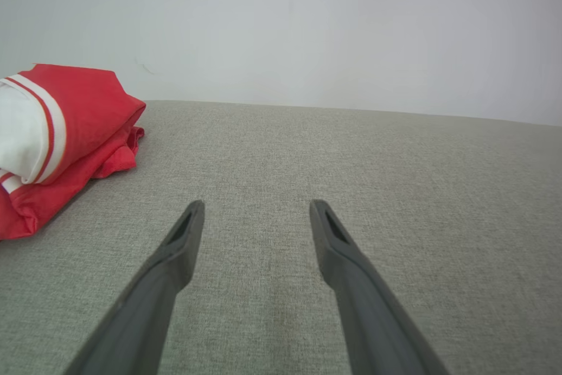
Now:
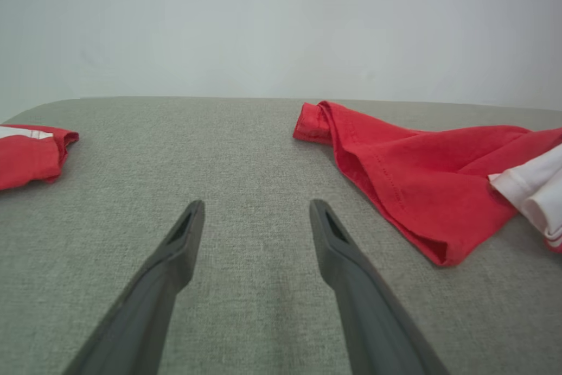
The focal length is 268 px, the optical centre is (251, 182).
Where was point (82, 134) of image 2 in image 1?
[147, 131]
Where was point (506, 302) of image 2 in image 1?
[538, 298]
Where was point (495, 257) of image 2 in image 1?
[528, 259]
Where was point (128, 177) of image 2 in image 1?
[193, 169]
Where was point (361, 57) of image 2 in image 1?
[398, 70]
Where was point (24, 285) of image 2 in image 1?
[114, 251]
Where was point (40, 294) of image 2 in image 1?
[129, 259]
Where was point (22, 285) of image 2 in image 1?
[113, 251]
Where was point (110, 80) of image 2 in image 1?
[161, 85]
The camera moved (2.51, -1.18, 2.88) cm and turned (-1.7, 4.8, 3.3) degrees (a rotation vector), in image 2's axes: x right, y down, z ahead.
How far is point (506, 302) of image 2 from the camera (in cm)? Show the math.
Match in image 1: (538, 298)
Lens distortion: too large to triangulate
Estimated depth ≈ 15.3 cm
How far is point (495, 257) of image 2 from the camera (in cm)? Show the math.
Match in image 1: (528, 259)
Lens distortion: too large to triangulate
Estimated depth ≈ 17.4 cm
